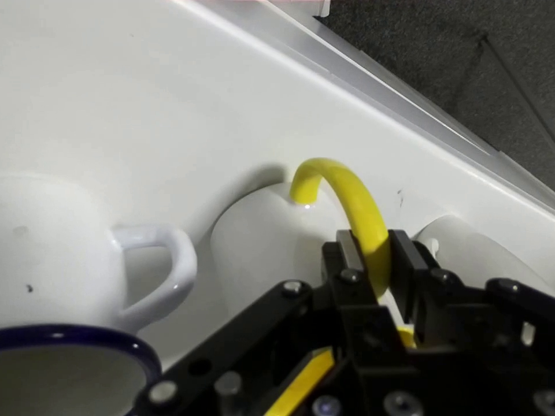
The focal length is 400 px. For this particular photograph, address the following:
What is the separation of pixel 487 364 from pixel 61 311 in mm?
116

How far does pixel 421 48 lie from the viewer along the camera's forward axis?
1327 mm

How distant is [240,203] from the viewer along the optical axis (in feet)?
0.704

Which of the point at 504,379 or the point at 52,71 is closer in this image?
the point at 504,379

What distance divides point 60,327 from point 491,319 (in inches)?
4.52

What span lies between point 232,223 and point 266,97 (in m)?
0.068

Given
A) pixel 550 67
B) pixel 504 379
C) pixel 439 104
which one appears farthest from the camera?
pixel 550 67

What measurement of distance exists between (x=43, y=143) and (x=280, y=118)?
0.330 feet

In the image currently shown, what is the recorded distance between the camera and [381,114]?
219mm

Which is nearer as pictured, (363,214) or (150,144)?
(363,214)

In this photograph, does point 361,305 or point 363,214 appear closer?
point 361,305

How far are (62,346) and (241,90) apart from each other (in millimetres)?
118

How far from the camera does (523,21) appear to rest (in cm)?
141.5

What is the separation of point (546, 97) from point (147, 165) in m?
2.123

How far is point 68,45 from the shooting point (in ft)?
0.453

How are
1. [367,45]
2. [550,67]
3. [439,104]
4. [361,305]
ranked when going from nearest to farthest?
[361,305] → [367,45] → [439,104] → [550,67]

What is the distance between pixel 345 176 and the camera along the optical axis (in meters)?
0.167

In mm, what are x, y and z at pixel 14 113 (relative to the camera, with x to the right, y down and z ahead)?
(-94, -34, 146)

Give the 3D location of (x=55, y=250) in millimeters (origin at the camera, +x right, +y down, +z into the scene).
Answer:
(-76, 15, 139)

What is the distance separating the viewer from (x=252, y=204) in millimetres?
210

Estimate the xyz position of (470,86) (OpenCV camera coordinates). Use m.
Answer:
(0.765, -0.483, 1.539)

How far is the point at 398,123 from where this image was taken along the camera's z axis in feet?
0.750

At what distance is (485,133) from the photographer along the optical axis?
1788mm
